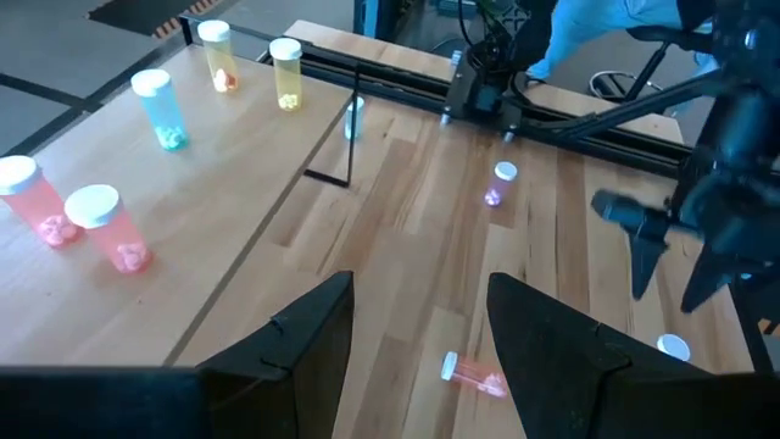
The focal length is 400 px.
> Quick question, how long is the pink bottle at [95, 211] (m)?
I'd put the pink bottle at [95, 211] at 0.063 m.
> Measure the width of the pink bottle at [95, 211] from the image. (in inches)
It's about 0.9 in across.
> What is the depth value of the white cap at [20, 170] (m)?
Approximately 0.228 m.
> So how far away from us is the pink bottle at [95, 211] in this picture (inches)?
8.5 in from the camera.
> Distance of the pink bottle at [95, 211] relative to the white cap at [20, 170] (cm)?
Just about 5.9 cm.
